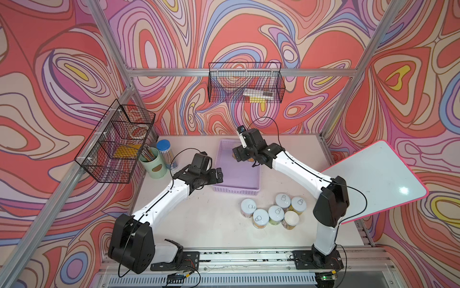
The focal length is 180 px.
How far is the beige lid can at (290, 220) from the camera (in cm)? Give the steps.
True size ≈ 8.8 cm
Edge pixels: (286, 228), (294, 211)
Size in pixels = √((294 − 286)² + (228 − 211)²) = 19 px
Distance = focal length × true size ÷ size in pixels = 180 × 8.8 ÷ 19 = 83.4 cm
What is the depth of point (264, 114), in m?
1.148
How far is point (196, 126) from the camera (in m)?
1.209
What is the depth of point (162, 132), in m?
1.246
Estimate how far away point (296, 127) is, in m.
1.232
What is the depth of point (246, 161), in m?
1.079
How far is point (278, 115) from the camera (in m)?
1.150
